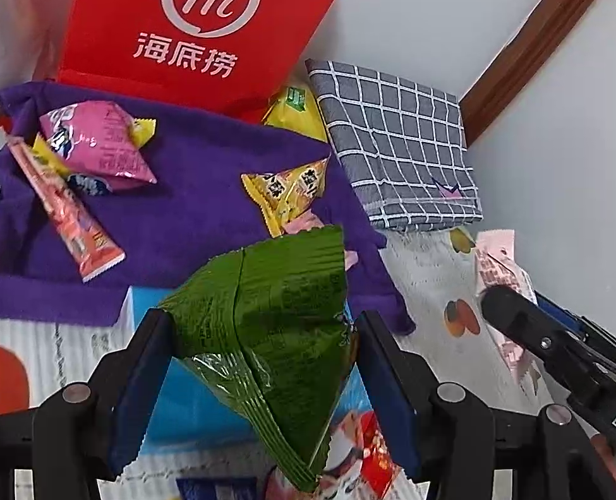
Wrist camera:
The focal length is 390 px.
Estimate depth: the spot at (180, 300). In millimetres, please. 116 mm
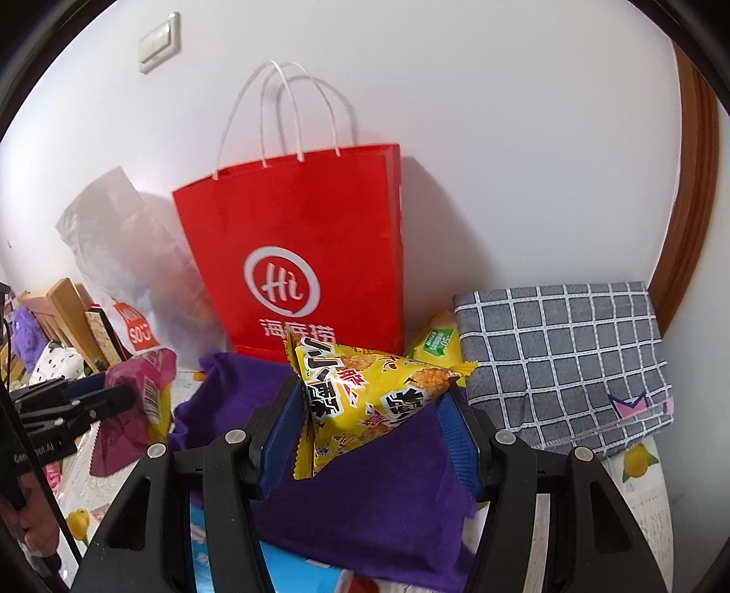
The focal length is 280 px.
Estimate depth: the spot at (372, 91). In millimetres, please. 238 mm
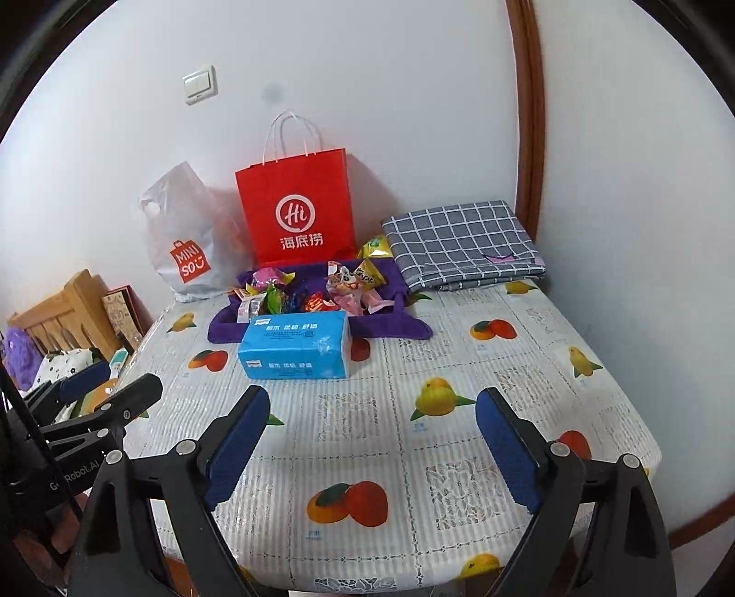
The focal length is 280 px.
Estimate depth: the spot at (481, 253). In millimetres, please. 587 mm
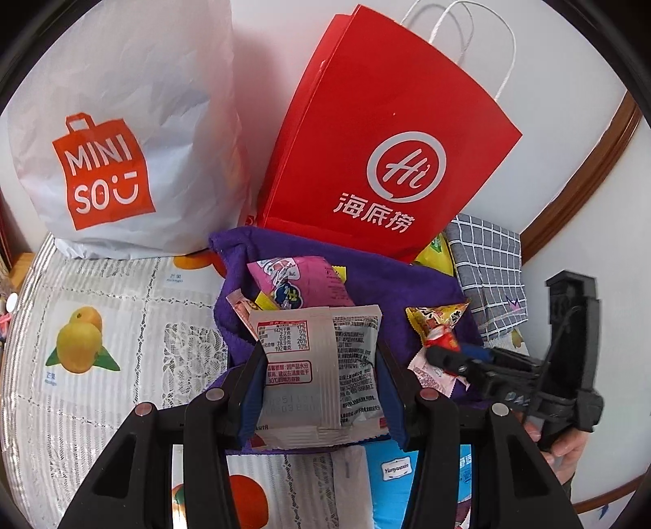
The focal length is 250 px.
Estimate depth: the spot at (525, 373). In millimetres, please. 135 mm
